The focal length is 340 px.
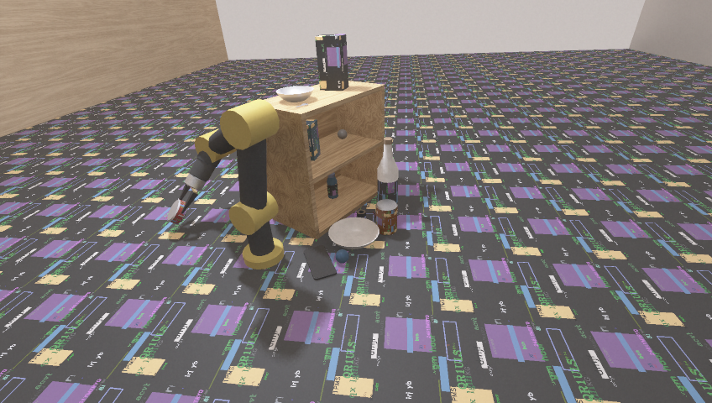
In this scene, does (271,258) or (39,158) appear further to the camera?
(39,158)

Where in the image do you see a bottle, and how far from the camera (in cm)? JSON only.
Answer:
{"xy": [332, 186], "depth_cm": 135.7}

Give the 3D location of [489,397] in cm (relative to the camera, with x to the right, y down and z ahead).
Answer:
(27.4, 40.1, 68.9)

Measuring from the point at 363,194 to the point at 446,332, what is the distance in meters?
0.70

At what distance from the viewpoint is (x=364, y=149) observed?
4.157 feet

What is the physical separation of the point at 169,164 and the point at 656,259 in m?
2.10

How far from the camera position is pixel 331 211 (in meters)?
1.30

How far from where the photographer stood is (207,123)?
2432 millimetres

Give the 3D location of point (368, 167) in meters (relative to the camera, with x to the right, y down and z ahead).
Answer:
(0.052, -0.146, 1.447)

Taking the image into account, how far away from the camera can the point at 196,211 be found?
4.507 feet

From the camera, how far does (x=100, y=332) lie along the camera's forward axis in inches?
34.29

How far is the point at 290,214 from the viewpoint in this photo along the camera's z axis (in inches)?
47.56

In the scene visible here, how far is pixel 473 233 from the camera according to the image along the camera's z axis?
1169 millimetres

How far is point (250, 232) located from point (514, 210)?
962mm

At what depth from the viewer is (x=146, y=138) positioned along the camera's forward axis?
2.20 m

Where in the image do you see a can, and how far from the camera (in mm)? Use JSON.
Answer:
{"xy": [176, 211], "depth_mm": 1173}

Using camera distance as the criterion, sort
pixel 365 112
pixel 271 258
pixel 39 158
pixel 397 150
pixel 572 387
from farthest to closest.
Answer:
pixel 39 158 → pixel 397 150 → pixel 365 112 → pixel 271 258 → pixel 572 387

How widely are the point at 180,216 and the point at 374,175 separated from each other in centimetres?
76.1

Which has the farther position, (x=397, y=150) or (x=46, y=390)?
(x=397, y=150)

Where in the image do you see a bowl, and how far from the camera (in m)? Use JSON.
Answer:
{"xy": [295, 90], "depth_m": 1.128}

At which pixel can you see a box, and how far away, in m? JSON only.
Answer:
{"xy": [332, 61], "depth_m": 1.142}
